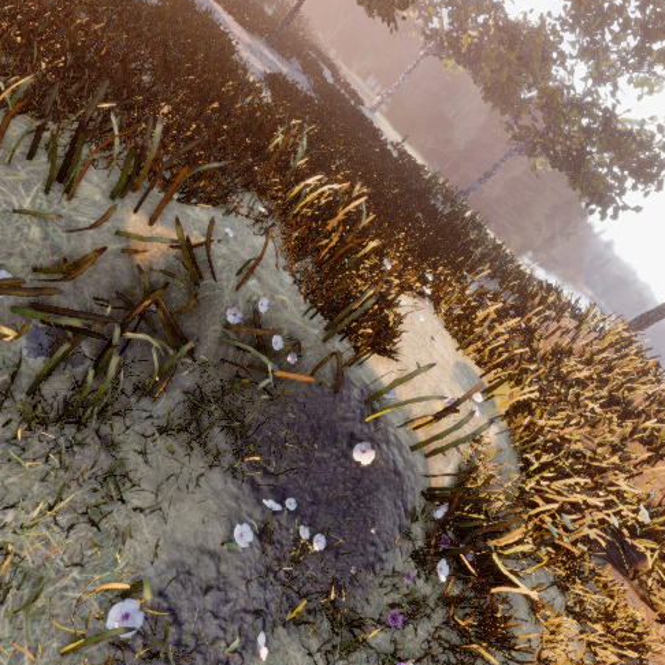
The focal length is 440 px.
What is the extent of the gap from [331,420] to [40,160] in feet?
14.5

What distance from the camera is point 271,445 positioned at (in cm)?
553

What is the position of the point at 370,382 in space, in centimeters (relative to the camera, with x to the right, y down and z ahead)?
(53, 74, 642)

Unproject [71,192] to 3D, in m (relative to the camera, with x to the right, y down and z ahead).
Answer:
(-2.64, -1.41, 4.36)

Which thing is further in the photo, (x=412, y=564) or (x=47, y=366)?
(x=412, y=564)

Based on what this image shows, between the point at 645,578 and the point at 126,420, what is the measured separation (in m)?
12.9

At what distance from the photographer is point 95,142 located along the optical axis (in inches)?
203

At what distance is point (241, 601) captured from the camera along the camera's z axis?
13.4 ft

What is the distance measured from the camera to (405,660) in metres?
4.69

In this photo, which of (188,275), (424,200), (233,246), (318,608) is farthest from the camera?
(424,200)

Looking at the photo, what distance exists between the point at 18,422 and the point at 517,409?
29.4 ft

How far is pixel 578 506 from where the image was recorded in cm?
959

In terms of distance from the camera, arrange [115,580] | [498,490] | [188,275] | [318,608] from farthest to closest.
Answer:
1. [498,490]
2. [188,275]
3. [318,608]
4. [115,580]

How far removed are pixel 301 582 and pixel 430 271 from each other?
29.4 ft

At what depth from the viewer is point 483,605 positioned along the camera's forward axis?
6.12m

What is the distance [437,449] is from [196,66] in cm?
949

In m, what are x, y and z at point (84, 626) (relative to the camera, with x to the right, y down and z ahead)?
(-1.90, 2.24, 3.11)

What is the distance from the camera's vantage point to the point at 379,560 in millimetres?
5189

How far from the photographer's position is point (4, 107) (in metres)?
4.63

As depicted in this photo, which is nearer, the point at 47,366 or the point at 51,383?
the point at 47,366

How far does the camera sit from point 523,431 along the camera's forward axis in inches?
352

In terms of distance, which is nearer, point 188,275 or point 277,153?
point 188,275

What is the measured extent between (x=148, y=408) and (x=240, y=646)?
2.57 meters
